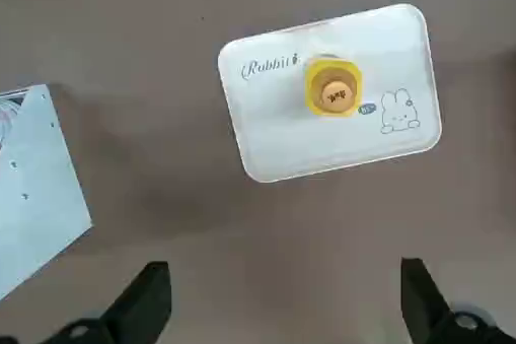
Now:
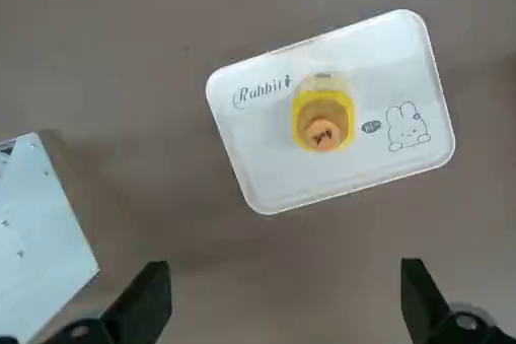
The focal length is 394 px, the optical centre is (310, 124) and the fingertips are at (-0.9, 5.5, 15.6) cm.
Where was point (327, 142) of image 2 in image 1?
[341, 101]
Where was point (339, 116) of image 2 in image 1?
[351, 82]
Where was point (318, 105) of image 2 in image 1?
[333, 70]
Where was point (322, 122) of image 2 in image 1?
[338, 84]
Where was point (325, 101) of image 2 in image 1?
[339, 69]
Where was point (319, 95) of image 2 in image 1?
[333, 64]
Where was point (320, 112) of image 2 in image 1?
[336, 76]
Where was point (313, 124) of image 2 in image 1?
[329, 85]
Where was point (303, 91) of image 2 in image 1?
[318, 61]
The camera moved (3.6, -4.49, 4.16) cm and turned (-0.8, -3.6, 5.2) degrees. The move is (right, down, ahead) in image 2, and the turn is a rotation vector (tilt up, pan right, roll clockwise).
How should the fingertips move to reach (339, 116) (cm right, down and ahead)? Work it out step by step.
Match in image 1: (351, 82)
Lens distortion: small
With the camera's turn undone = (351, 82) rotated by (0.8, 3.6, -5.2) degrees = (372, 71)
Disparity in y = 71 - 116 = -45 px
Pixels from centre = 71 - 124 = -53 px
Depth = (focal length * move down - pixels from centre * move ahead) / disparity = (394 * (-4.49) - (-53) * 4.16) / (-45) = (-1769.06 - (-220.48)) / (-45) = -1548.58 / (-45) = 34.4 cm
Right of the camera = (x - centre x) * depth / focal length = (339 - 310) * 34.4 / 394 = 2.5 cm
Down from the camera = (y - centre y) * depth / focal length = (116 - 124) * 34.4 / 394 = -0.7 cm
From the fingertips = (right, down, depth) - fingertips = (2.5, -0.7, 34.4) - (-0.9, 5.5, 15.6) = (3.4, -6.2, 18.8) cm
Between the fingers? no
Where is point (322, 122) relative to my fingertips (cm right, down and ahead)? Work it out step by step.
Match in image 1: (338, 84)
Lens distortion: small
With the camera's turn undone = (338, 84) rotated by (0.8, 3.6, -5.2) degrees = (359, 75)
Disparity in y = 75 - 122 = -47 px
Pixels from centre = 75 - 124 = -49 px
Depth = (focal length * move down - pixels from centre * move ahead) / disparity = (394 * (-4.49) - (-49) * 4.16) / (-47) = (-1769.06 - (-203.84)) / (-47) = -1565.22 / (-47) = 33.3 cm
Right of the camera = (x - centre x) * depth / focal length = (322 - 310) * 33.3 / 394 = 1.0 cm
Down from the camera = (y - centre y) * depth / focal length = (122 - 124) * 33.3 / 394 = -0.2 cm
From the fingertips = (right, down, depth) - fingertips = (1.0, -0.2, 33.3) - (-0.9, 5.5, 15.6) = (1.9, -5.7, 17.7) cm
Between the fingers? no
